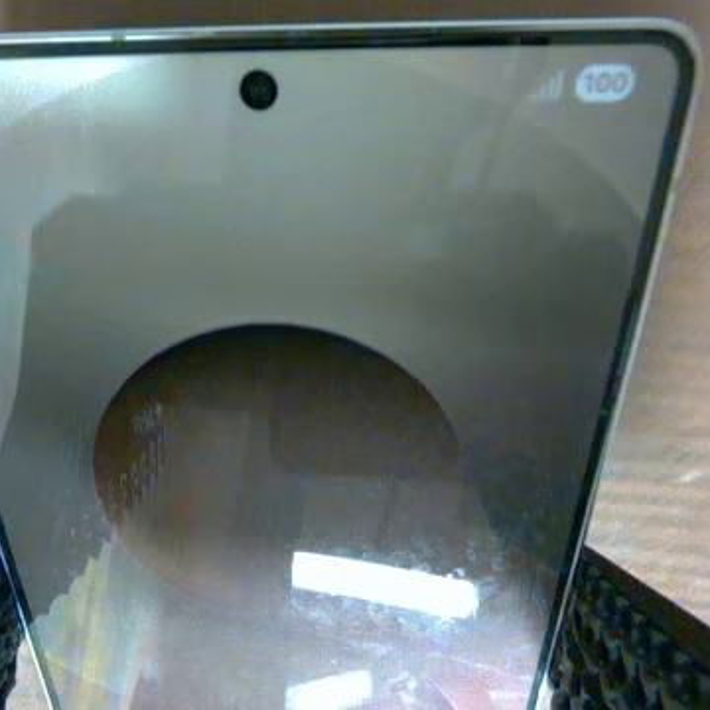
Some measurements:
* **forward fingertip travel left to the phone at (277, 239):** 0.010 meters
